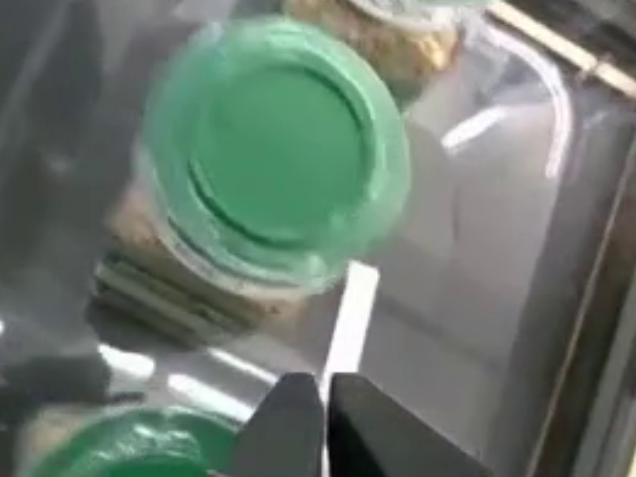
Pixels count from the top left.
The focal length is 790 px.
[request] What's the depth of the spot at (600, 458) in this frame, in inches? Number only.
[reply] 10
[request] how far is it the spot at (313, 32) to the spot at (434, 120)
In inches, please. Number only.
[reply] 5
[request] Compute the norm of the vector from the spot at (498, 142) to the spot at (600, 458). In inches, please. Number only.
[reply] 4
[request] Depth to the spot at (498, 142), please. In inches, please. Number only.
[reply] 11
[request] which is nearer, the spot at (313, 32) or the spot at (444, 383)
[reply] spot at (313, 32)
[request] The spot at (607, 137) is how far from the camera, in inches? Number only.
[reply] 12
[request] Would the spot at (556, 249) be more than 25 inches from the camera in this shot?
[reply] No
